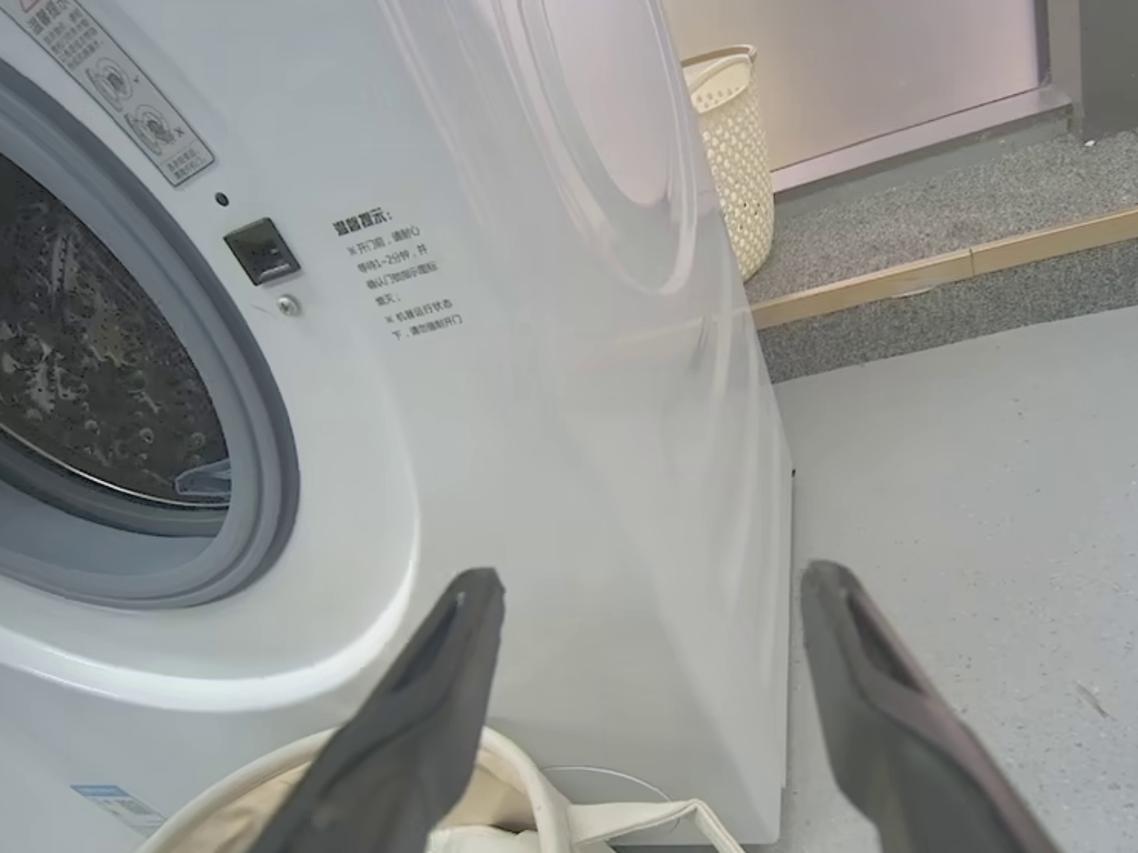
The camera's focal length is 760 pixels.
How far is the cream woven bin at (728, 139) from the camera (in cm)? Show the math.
True size ~ 26.5 cm
Edge pixels: (718, 50), (745, 277)
Apparent size = sqrt((745 - 718)**2 + (277 - 50)**2) = 229 px
Distance from the camera = focal length * true size / apparent size = 760 * 26.5 / 229 = 87.9 cm
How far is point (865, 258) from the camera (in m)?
0.956
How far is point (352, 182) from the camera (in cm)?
25.2
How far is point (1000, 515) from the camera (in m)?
0.698
